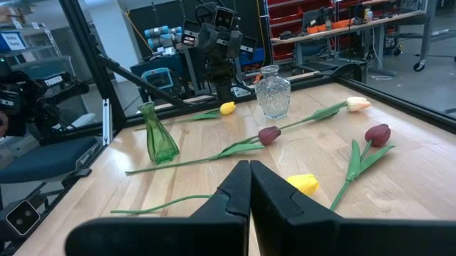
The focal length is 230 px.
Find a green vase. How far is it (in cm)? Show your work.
Pixel: (162, 148)
Endpoints: (140, 105), (167, 160)
Span in the image = sqrt((167 - 140)^2 + (160 - 105)^2) = 61 px
Actual span: about 13.2 cm
Distance = focal length * actual span / span in the image = 230 * 13.2 / 61 = 49.8 cm
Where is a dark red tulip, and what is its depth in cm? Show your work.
Pixel: (268, 134)
Endpoints: (260, 141), (276, 126)
Span in the image = sqrt((276 - 260)^2 + (141 - 126)^2) = 22 px
Actual span: about 4.7 cm
Distance = focal length * actual span / span in the image = 230 * 4.7 / 22 = 49.1 cm
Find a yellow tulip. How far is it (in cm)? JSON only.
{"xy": [304, 181], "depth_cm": 30.7}
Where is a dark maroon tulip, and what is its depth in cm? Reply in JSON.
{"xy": [379, 132], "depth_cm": 38.8}
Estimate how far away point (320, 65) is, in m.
2.37
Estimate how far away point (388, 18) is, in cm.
291.9
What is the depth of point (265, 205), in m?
0.08
